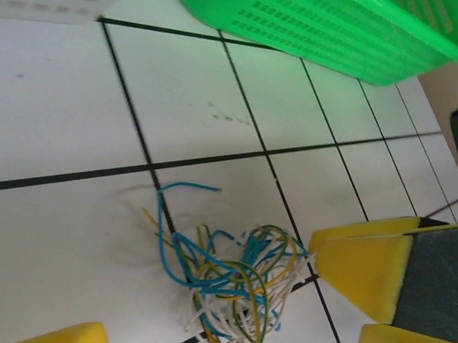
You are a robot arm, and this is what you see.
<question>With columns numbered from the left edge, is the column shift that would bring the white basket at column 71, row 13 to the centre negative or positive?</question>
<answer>positive</answer>
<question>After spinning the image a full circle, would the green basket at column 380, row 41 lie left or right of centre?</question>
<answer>right</answer>
